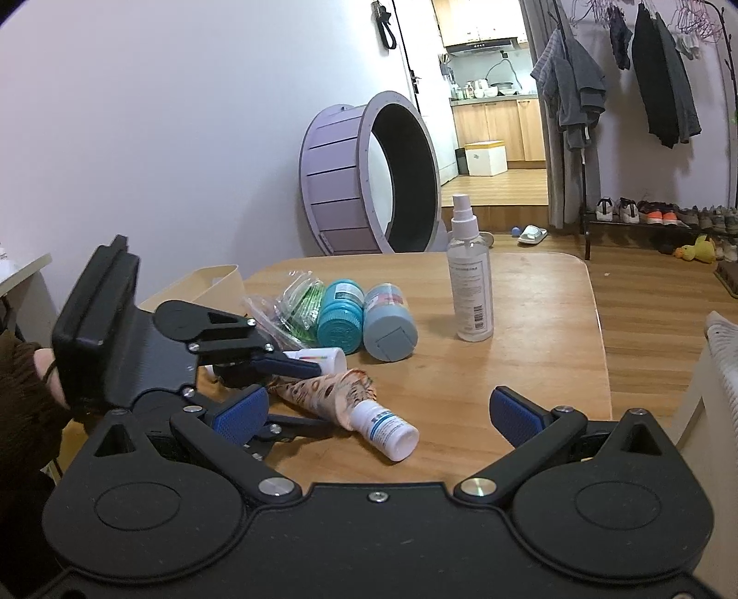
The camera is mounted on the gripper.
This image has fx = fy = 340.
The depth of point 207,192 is 1.01 metres.
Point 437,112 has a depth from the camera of 2.72 metres.
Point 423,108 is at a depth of 2.45 metres.
